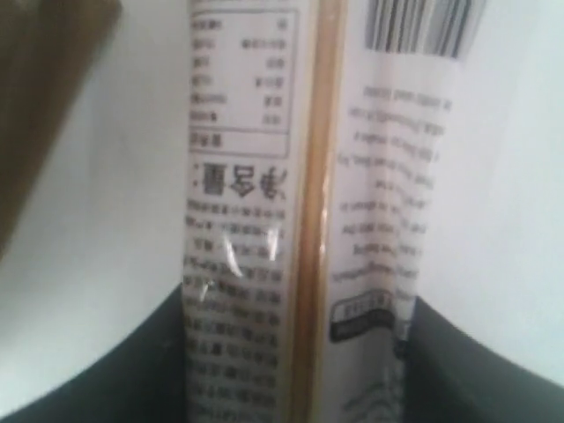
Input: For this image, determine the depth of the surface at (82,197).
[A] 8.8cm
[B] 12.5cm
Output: [B]
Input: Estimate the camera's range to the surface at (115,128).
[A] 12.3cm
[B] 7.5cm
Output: [A]
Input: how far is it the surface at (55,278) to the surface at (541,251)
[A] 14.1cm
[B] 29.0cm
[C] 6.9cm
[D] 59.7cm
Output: [A]
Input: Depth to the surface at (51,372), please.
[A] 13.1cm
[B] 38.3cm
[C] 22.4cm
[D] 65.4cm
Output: [A]
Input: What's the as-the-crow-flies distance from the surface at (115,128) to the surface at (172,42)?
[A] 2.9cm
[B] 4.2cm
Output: [A]
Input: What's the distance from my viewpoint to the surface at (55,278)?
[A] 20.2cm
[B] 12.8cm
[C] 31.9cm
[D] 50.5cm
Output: [B]
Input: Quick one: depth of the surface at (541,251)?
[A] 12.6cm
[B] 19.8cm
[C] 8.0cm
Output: [A]
